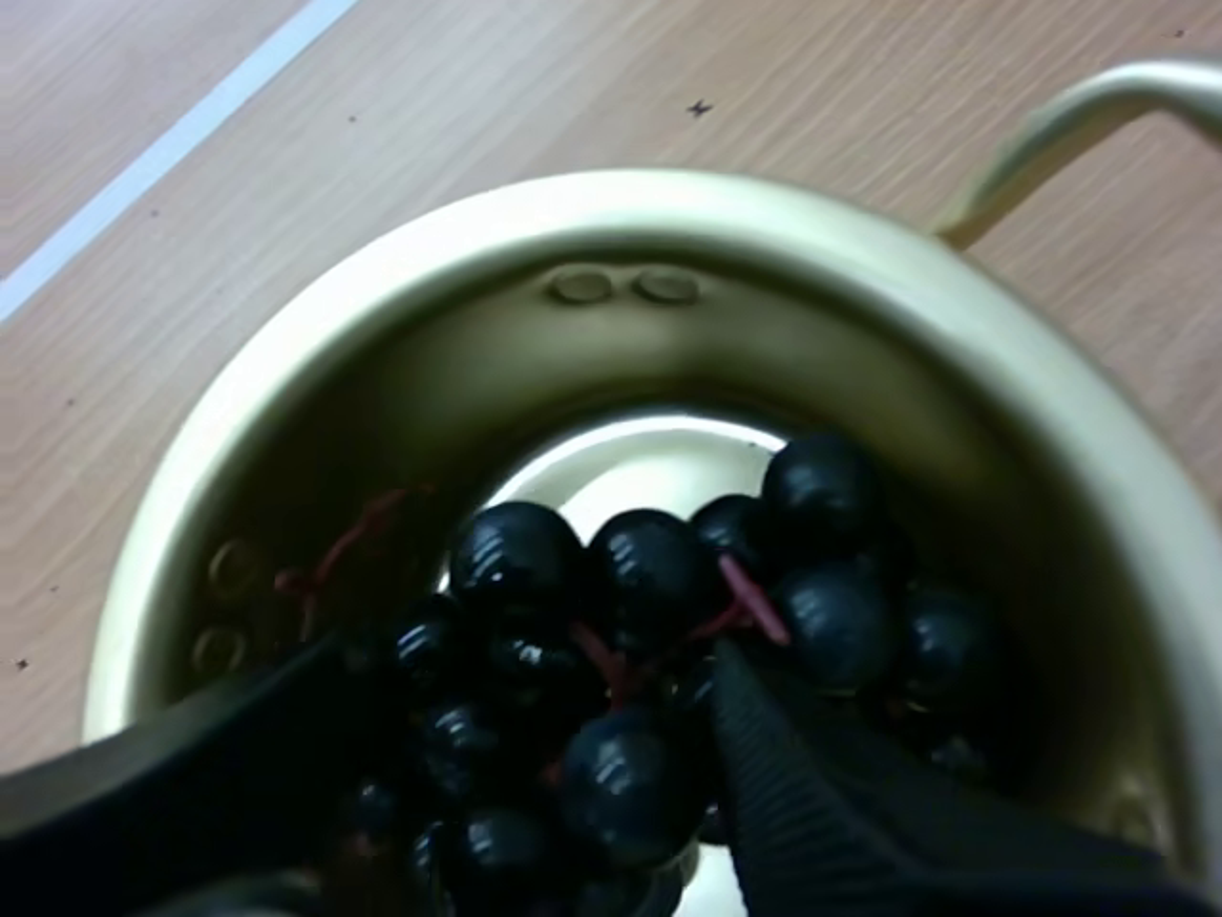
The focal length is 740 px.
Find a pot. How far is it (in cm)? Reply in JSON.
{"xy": [684, 371], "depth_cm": 14.7}
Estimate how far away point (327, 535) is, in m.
0.14
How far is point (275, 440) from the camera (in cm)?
12.3
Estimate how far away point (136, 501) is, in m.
0.20
